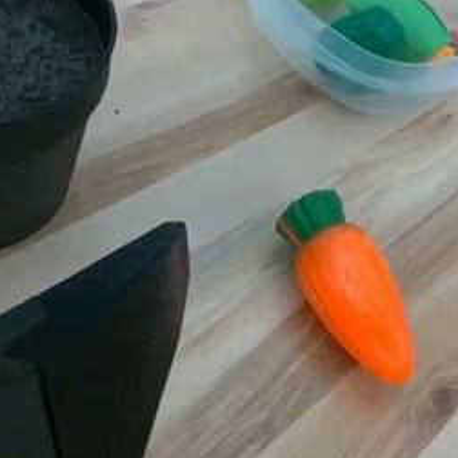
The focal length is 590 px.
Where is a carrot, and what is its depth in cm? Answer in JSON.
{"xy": [346, 278], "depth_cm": 25.7}
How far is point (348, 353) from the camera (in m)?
0.255
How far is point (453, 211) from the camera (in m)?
0.344
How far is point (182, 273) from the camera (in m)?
0.102
